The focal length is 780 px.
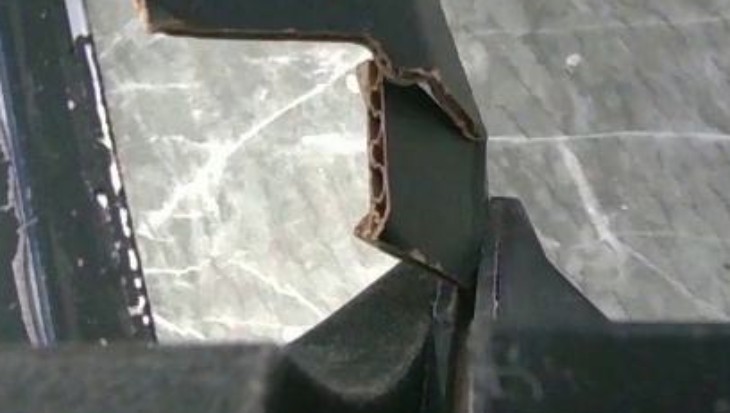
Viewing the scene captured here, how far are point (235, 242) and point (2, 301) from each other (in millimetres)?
146

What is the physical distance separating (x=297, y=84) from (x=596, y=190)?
13.9 centimetres

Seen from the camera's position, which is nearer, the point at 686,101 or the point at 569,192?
the point at 686,101

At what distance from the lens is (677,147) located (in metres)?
0.249

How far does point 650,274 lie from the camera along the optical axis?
25.5cm

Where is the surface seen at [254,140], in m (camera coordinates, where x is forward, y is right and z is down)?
(0.351, -0.046, -0.029)

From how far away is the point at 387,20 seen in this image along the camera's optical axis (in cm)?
9.6

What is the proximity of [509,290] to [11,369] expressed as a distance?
6.6 cm

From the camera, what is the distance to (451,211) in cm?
11.0

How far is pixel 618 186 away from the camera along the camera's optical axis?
26.1 cm

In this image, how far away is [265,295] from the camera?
34.5 cm

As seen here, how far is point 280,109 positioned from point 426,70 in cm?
24.9

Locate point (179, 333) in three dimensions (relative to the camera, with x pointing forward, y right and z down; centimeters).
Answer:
(37.1, -7.9, 5.4)

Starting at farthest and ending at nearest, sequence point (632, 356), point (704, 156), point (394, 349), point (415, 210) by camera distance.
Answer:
point (704, 156), point (415, 210), point (394, 349), point (632, 356)

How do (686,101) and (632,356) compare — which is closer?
(632,356)

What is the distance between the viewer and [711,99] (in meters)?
0.243

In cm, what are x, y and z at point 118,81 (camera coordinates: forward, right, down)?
(39.9, -11.6, -6.2)

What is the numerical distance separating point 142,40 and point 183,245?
0.335 feet

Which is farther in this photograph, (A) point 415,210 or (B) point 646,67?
(B) point 646,67

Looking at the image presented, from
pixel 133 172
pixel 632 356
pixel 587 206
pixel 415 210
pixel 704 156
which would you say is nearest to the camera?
pixel 632 356

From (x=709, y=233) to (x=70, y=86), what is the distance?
318 mm

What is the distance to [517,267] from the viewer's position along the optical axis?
0.104 metres

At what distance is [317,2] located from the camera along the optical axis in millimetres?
92
